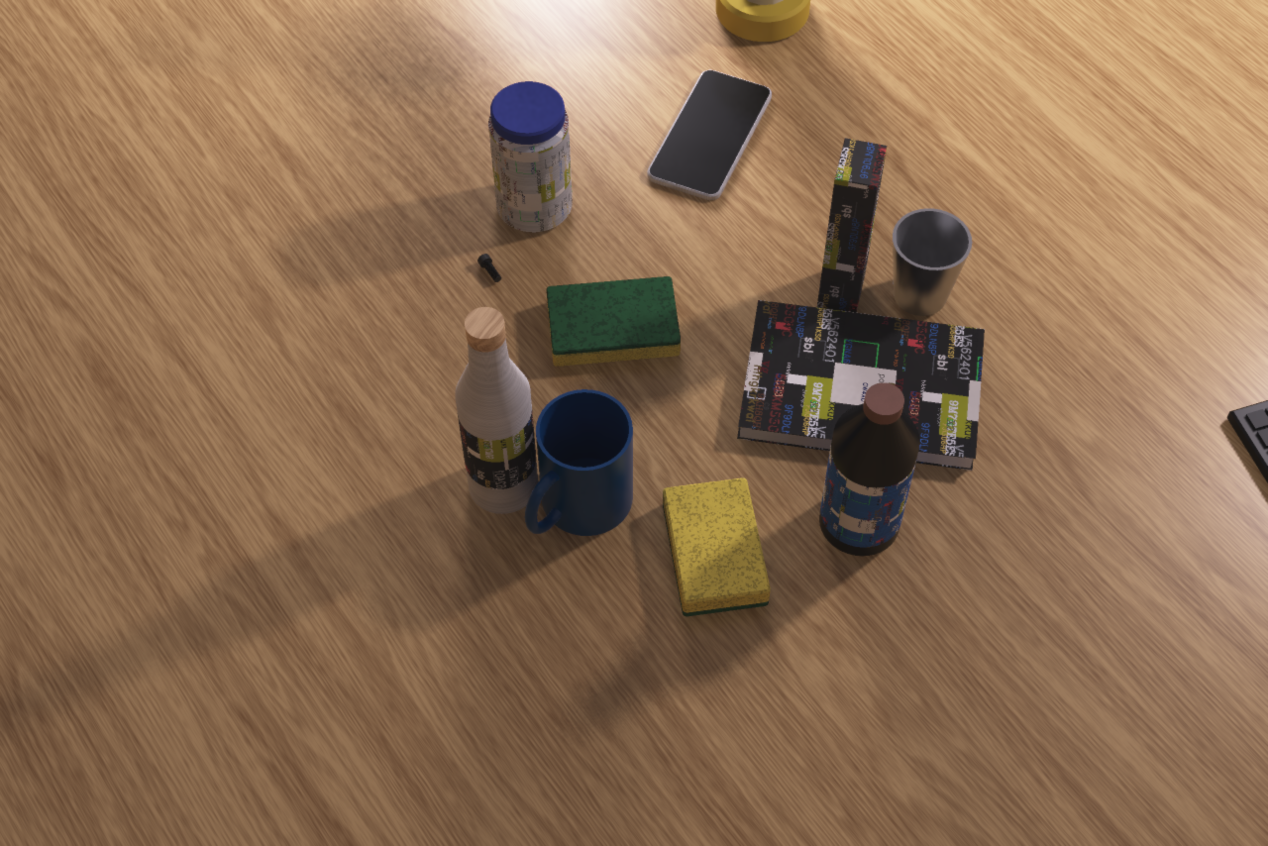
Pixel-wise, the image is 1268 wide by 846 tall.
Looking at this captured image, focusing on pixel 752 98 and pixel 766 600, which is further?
pixel 752 98

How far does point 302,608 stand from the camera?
1476 mm

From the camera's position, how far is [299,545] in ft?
4.952

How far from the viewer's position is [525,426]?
143.9 cm

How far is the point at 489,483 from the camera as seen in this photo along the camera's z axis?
1.487m

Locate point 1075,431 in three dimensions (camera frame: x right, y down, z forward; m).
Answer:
(0.386, 0.007, 1.572)

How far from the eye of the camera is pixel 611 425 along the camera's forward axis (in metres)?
1.497

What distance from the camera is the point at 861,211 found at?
1520 millimetres

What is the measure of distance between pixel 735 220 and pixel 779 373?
0.639ft

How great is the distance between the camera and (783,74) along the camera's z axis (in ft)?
5.933

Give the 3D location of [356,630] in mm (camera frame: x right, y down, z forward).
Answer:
(-227, 169, 1465)

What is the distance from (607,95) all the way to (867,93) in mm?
259

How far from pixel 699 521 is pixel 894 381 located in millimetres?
227

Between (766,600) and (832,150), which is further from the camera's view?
(832,150)

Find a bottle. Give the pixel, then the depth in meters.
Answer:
[869, 474], 1.397 meters

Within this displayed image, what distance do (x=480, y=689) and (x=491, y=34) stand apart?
0.733 meters

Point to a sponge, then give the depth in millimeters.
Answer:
(613, 321), 1608 millimeters

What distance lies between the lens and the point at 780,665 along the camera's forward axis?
1448 mm

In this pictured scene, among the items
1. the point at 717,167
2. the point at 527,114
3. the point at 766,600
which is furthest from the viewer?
the point at 717,167
